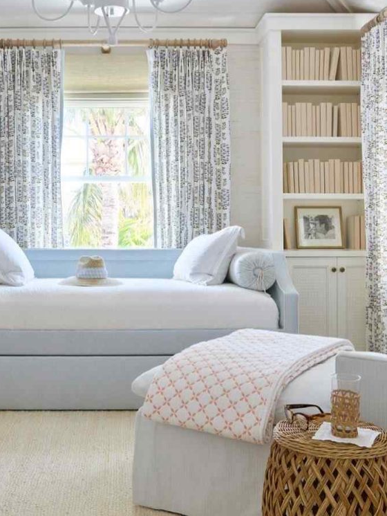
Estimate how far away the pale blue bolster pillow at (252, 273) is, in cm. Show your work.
Opposite edges: (228, 270), (276, 270)
Real span ≈ 26.8 cm
Span in pixels = 276 - 228 = 48 px
Focal length ≈ 740 px
Distance from the camera = focal length * real span / span in pixels = 740 * 26.8 / 48 = 413.2 cm
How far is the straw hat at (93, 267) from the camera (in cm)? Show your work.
Opposite edges: (76, 272), (106, 272)
Real span ≈ 18.0 cm
Span in pixels = 106 - 76 = 30 px
Distance from the camera = focal length * real span / span in pixels = 740 * 18.0 / 30 = 444.0 cm
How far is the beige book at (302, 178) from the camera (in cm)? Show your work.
Opposite edges: (302, 159), (303, 193)
Real span ≈ 23.2 cm
Span in pixels = sqrt((303 - 302)^2 + (193 - 159)^2) = 34 px
Distance from the camera = focal length * real span / span in pixels = 740 * 23.2 / 34 = 504.9 cm
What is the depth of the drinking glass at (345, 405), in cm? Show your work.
Opposite edges: (346, 373), (344, 438)
Real span ≈ 17.5 cm
Span in pixels = sqrt((346 - 344)^2 + (438 - 373)^2) = 65 px
Distance from the camera = focal length * real span / span in pixels = 740 * 17.5 / 65 = 199.2 cm
